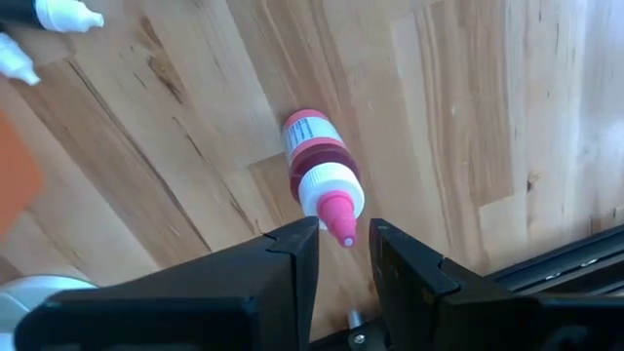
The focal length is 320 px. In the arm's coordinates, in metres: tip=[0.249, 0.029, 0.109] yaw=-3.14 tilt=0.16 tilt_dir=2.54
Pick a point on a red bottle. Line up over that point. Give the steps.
Red bottle: at (314, 157)
Where the gripper would land: (343, 212)
Offset right in the picture: about -0.006 m
Offset up in the picture: about 0.009 m
Picture right, in the arm's axes = (cos(yaw), sin(yaw)) = (cos(-3.14), sin(-3.14)) = (-1.000, -0.002)
Picture up, in the arm's axes = (-sin(yaw), cos(yaw)) = (0.002, -1.000)
Move = offset right * picture right + offset up * picture up = -0.006 * (-1.000, -0.002) + 0.009 * (0.002, -1.000) = (0.006, -0.009) m
Goal = tip + move = (0.249, 0.029) + (0.006, -0.009) = (0.255, 0.020) m
Distance to move = sqrt(0.006^2 + (-0.009)^2) = 0.011 m
Lined up to begin with (within 0.02 m)? 0.011 < 0.02, so yes
